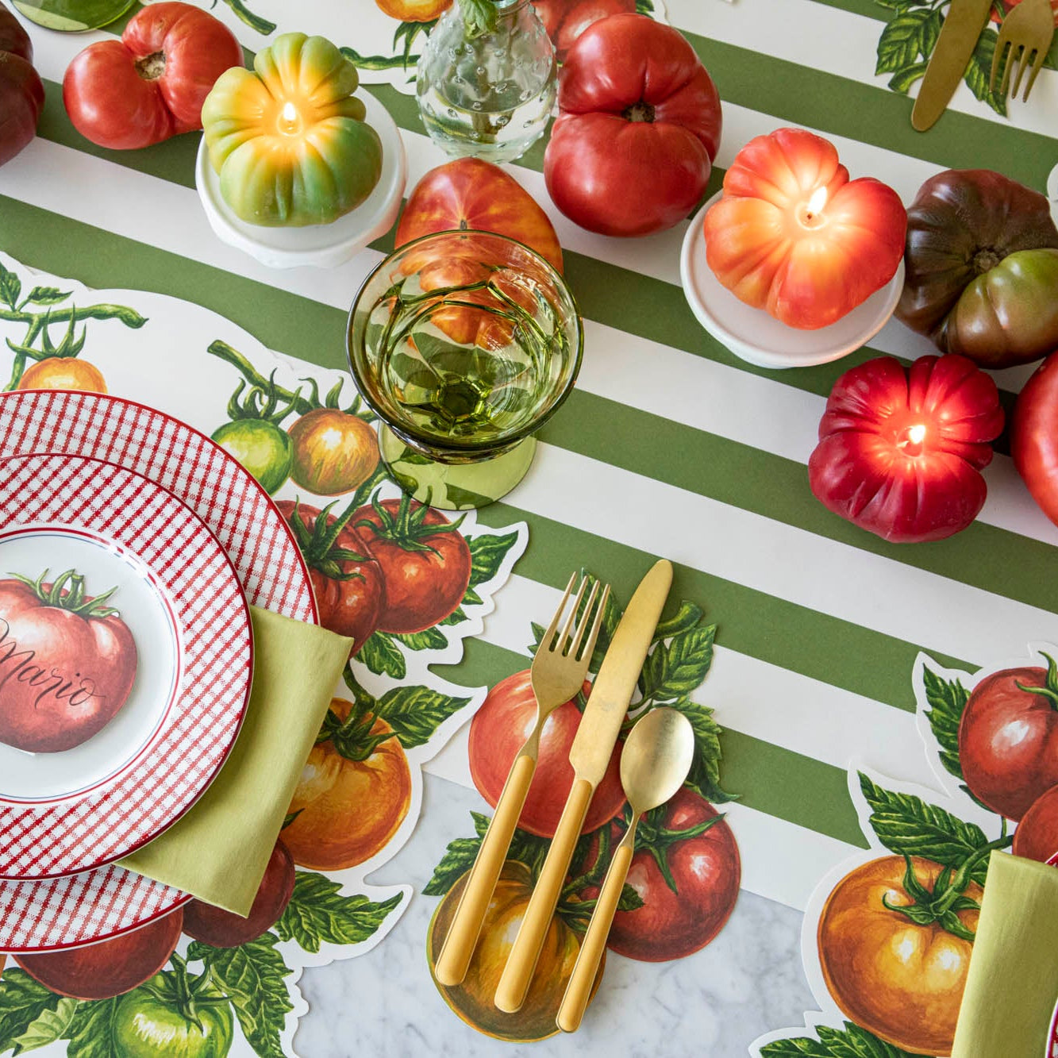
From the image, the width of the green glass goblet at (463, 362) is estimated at 107 mm.
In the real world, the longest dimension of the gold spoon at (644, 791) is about 160 mm.
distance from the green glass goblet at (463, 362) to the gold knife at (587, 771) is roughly 201 mm
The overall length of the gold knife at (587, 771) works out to 224 mm.
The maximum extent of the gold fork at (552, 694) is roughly 199 mm.
